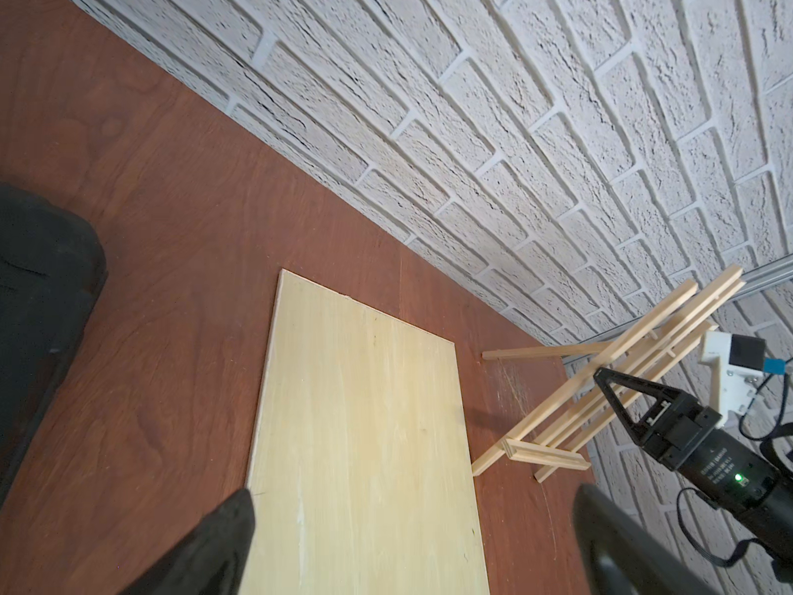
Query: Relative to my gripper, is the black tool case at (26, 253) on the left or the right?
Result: left
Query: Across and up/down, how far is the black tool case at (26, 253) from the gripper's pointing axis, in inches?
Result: left by 8.4 in / up by 1.2 in
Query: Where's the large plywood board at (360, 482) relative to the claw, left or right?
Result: left
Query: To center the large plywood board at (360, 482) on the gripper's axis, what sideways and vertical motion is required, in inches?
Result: left by 2.3 in / down by 8.6 in
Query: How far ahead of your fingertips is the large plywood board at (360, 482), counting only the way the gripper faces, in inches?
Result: 6.6 in
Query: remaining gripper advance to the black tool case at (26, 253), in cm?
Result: 11.2 cm
